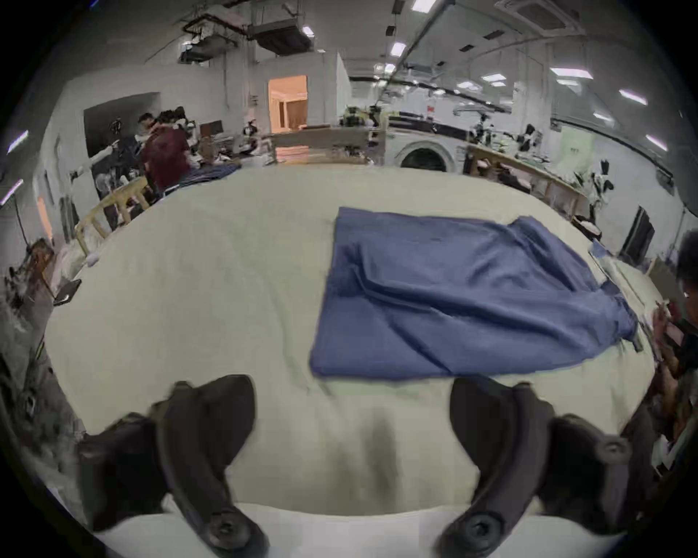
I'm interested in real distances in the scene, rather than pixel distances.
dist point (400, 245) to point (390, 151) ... 49.9 inches
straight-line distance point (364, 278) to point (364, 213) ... 6.4 inches
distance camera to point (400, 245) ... 11.4 inches
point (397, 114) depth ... 40.5 inches
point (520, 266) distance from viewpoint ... 10.9 inches
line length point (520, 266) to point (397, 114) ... 50.3 inches
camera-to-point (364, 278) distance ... 9.4 inches
